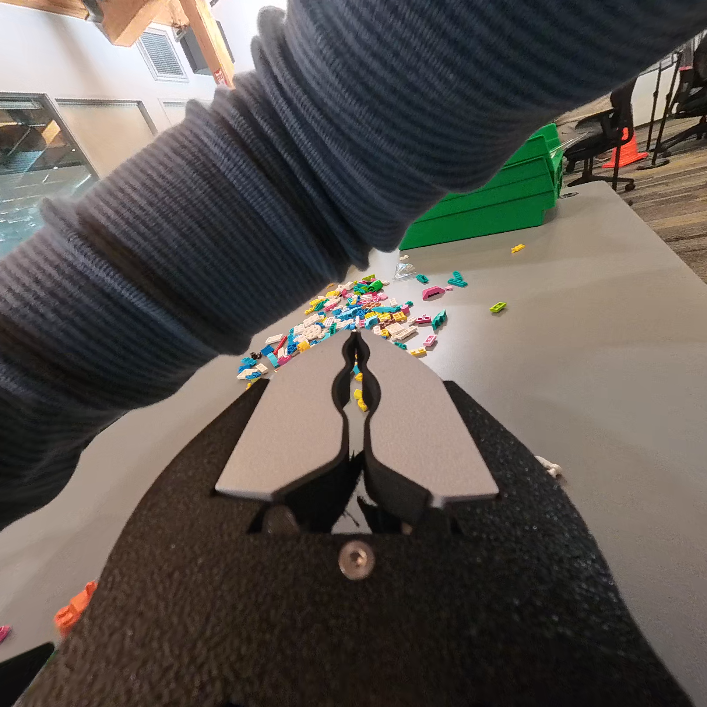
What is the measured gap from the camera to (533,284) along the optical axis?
336 millimetres

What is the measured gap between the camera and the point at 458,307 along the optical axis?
34.7 cm

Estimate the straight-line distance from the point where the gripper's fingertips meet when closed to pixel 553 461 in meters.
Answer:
0.131

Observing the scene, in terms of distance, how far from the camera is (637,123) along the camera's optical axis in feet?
11.978

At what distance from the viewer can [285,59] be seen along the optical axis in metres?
0.111

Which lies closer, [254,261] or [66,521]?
[254,261]

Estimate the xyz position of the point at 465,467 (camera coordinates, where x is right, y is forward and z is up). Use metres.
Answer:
(0.026, 0.069, -0.027)

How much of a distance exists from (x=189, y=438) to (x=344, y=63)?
1.029 ft

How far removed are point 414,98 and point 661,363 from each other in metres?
0.226

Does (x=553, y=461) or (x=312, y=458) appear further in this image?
(x=553, y=461)

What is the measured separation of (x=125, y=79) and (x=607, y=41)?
523.2 centimetres

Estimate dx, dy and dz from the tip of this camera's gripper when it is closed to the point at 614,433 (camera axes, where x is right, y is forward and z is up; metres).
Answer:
(0.145, 0.022, -0.054)

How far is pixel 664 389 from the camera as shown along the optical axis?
17.8 centimetres

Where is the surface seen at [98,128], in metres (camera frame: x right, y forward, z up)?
(-2.757, 3.211, 2.434)

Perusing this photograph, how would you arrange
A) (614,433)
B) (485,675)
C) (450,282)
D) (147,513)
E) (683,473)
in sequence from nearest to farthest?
(485,675) < (147,513) < (683,473) < (614,433) < (450,282)

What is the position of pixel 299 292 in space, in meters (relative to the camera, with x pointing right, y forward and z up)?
(-0.025, 0.140, 0.029)

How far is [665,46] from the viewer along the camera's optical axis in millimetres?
80

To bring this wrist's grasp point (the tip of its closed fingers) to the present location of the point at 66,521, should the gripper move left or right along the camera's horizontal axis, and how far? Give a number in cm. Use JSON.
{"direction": "left", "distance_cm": 24.0}

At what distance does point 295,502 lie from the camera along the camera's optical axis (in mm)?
66

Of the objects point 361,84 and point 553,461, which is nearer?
point 361,84

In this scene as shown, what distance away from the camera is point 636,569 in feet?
0.386

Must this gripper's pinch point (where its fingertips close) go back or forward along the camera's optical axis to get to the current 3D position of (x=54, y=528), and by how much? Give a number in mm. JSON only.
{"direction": "forward", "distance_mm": 102}

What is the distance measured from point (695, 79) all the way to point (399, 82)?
490.2cm

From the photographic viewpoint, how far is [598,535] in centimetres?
13.0

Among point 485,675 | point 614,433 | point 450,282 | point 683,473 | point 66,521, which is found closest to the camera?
point 485,675

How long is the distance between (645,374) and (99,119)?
4925 mm

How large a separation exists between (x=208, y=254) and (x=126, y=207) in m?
0.030
